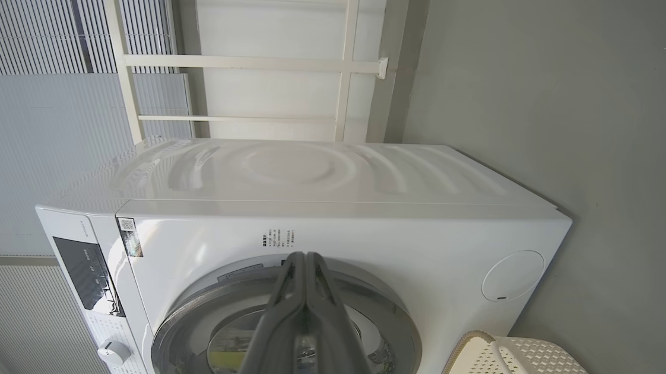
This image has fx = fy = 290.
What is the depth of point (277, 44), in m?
0.97
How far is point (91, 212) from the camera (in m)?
0.38
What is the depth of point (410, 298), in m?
0.45
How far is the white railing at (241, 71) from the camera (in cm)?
91.4
